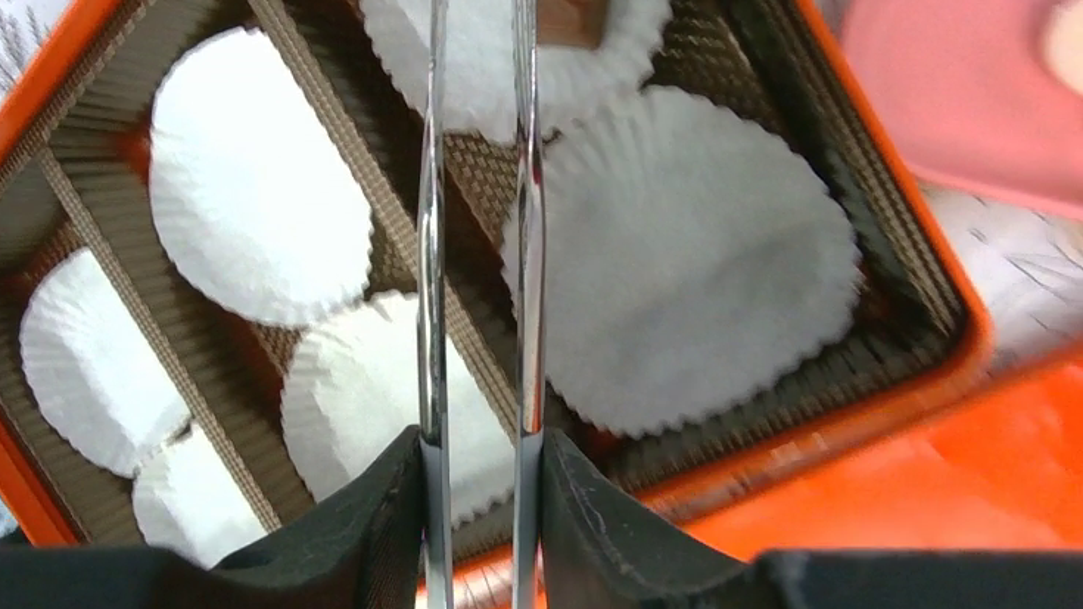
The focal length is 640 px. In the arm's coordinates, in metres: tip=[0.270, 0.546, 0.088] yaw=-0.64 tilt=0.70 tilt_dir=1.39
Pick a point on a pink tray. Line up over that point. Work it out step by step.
Pink tray: pixel (990, 129)
Where the gripper would land: (525, 399)
Error right in the image ≈ 0.109 m
Error up in the image ≈ 0.071 m
Image right, in the arm's axes = (cos(yaw), sin(yaw)) = (cos(-0.64), sin(-0.64)) = (0.802, -0.597)
Image up, in the arm's axes = (-sin(yaw), cos(yaw)) = (0.597, 0.802)
Move = error right · image right + error up · image up = 0.109 · (0.802, -0.597) + 0.071 · (0.597, 0.802) = (0.130, -0.008) m
New position = tip + move = (0.270, 0.546) + (0.130, -0.008) = (0.400, 0.538) m
Distance to move = √(0.130² + (-0.008)²) = 0.130 m
Lined up before moving (within 0.02 m)? 0.130 ≥ 0.02, so no
